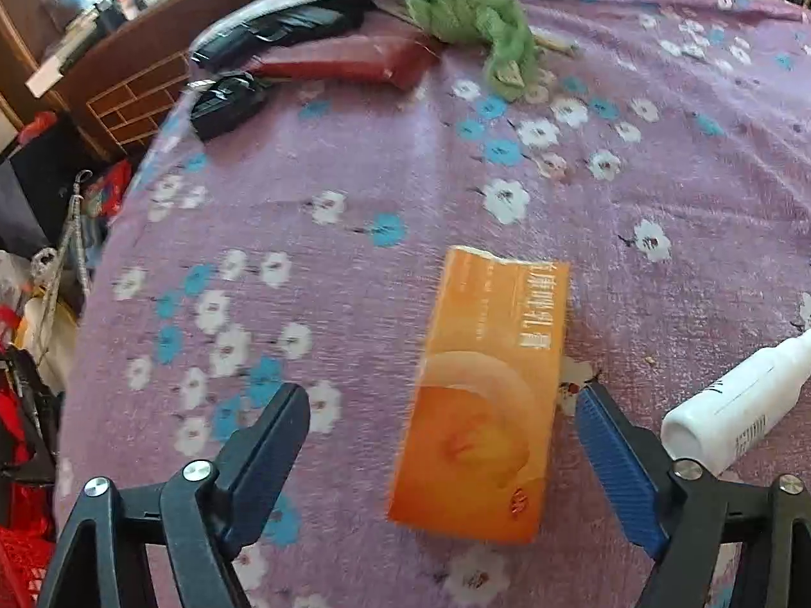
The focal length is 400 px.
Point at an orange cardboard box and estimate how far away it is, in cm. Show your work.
Position in the image: (485, 395)
Edge pixels: (416, 384), (555, 408)
Apparent size = sqrt((555 - 416)**2 + (408 - 384)**2) = 141 px
Physical size ~ 4.6 cm
Distance from the camera = focal length * physical size / apparent size = 400 * 4.6 / 141 = 13.0 cm
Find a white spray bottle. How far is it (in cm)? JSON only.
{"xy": [741, 401], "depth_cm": 10.1}
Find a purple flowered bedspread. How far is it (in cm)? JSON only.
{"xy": [703, 162], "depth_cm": 18.8}
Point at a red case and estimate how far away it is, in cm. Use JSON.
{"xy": [350, 60], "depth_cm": 24.6}
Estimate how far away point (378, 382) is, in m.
0.154
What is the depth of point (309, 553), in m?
0.121
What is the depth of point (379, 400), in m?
0.150
